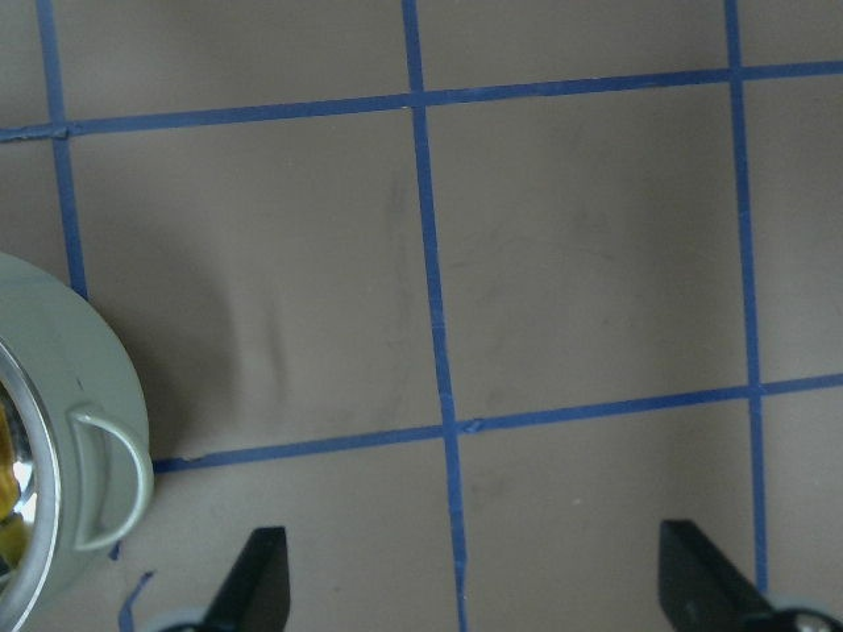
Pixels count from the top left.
(1) How far must the arm move sideways so the gripper is aligned with the pot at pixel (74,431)?
Solution: 7.4 inches to the left
(2) What's the depth of the pot in this frame?
Solution: ~12.0 inches
